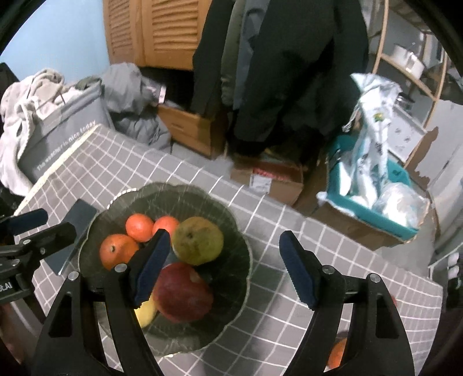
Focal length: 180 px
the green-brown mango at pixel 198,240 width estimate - 2.4 inches.
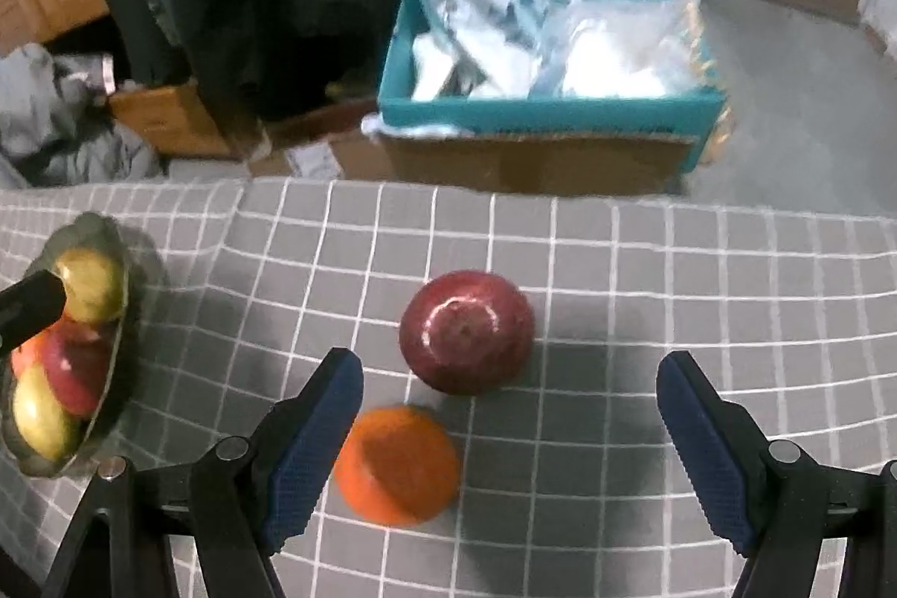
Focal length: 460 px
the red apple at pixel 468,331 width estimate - 2.8 inches.
